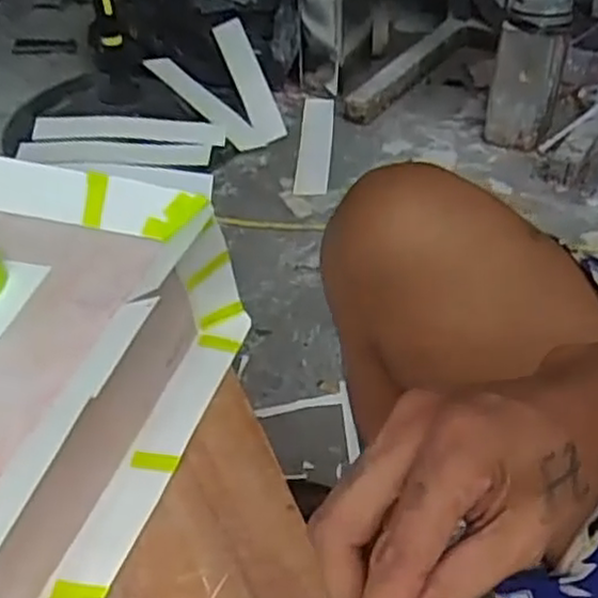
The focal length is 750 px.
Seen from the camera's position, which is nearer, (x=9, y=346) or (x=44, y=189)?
(x=9, y=346)

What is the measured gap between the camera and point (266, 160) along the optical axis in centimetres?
148.1

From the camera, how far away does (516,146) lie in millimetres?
1490

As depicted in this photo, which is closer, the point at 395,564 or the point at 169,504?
the point at 395,564

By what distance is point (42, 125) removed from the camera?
150.3 cm

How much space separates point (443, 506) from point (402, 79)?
1538 millimetres

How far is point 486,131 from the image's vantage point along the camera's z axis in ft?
5.029

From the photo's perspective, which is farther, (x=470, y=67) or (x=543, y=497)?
(x=470, y=67)

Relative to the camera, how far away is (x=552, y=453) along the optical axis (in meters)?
0.242

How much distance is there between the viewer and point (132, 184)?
1.429 metres

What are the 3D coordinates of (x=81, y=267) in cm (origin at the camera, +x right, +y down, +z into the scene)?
(-18.3, -2.5, 66.0)

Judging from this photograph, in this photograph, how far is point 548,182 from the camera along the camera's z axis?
53.62 inches

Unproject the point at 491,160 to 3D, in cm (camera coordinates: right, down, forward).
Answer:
(38.2, -26.9, 146.8)

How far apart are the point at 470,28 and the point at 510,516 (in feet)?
5.566

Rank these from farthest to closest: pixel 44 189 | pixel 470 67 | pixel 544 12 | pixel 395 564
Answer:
pixel 470 67
pixel 544 12
pixel 44 189
pixel 395 564

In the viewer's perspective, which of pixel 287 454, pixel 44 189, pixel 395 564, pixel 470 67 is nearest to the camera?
pixel 395 564

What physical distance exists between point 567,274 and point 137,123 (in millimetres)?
1206

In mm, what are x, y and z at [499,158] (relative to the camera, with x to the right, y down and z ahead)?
(397, -274, 1469)

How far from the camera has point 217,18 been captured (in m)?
1.772

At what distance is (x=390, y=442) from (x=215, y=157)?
1.269m

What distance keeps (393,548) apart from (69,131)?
4.571ft

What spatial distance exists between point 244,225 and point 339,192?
7.64 inches

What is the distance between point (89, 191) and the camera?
707 mm
